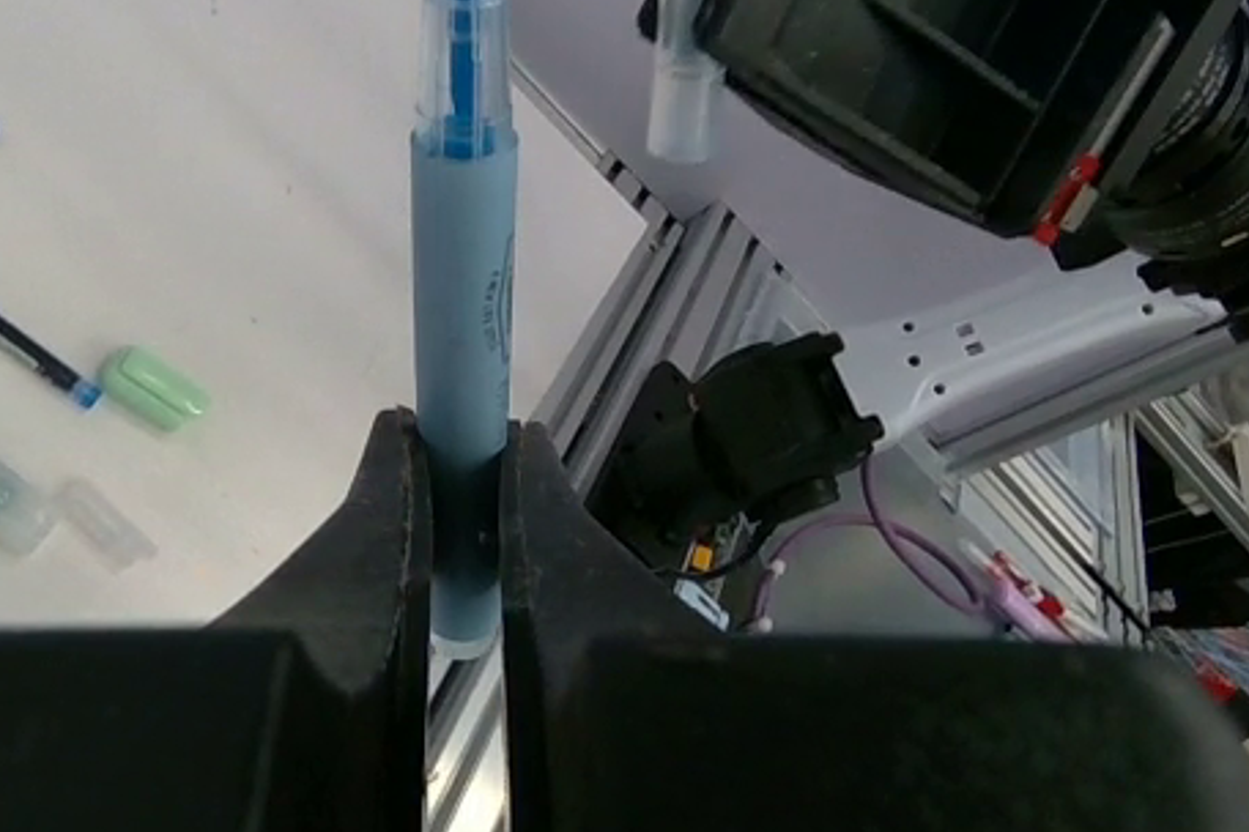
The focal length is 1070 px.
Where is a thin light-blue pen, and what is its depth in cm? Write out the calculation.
Position in the image: (464, 138)
Endpoints: (414, 265), (510, 265)
Apparent size = 510 - 414 = 96 px
True size ≈ 1.0 cm
Distance = focal length · true size / apparent size = 1070 · 1.0 / 96 = 11.1 cm
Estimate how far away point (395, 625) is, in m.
0.081
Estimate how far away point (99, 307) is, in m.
0.476
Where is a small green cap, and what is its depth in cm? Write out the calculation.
Position in the image: (141, 381)
Endpoints: (108, 359), (191, 417)
Apparent size = √((191 - 108)² + (417 - 359)²) = 101 px
True size ≈ 4.3 cm
Distance = focal length · true size / apparent size = 1070 · 4.3 / 101 = 45.6 cm
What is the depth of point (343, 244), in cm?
58.9
